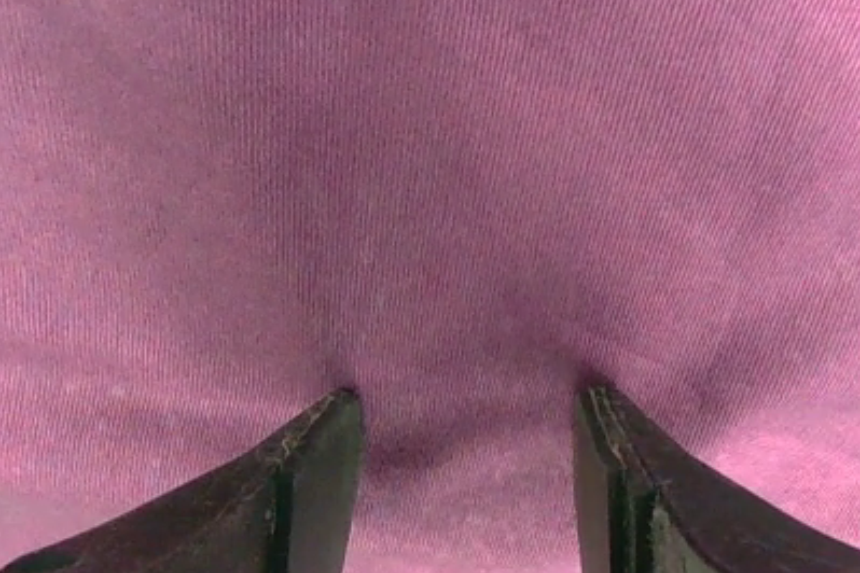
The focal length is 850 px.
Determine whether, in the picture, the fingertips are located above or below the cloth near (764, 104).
The fingertips appear below the cloth near (764, 104) in the picture.
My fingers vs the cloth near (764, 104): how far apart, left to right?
The sideways correction needed to align the end effector with the cloth near (764, 104) is 41 millimeters to the right.
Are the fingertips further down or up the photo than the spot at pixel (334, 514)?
In the photo, the fingertips appear further up.
